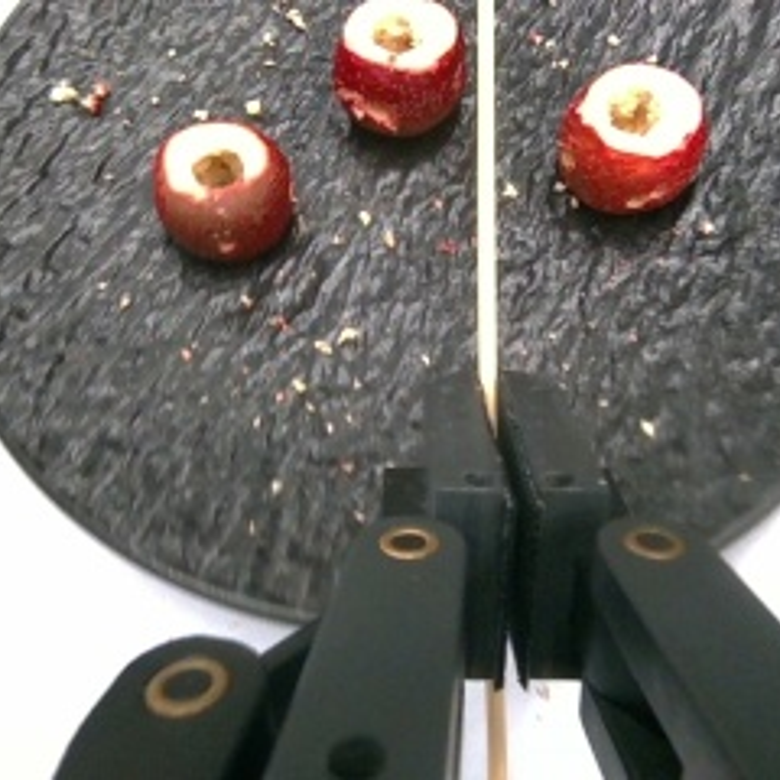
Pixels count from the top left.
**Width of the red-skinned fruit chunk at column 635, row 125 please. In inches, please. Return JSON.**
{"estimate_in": 1.2}

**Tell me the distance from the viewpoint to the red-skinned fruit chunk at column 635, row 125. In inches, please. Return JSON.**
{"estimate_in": 5.9}

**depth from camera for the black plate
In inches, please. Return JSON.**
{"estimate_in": 5.6}

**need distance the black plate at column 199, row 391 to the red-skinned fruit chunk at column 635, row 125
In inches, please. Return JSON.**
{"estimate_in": 4.2}

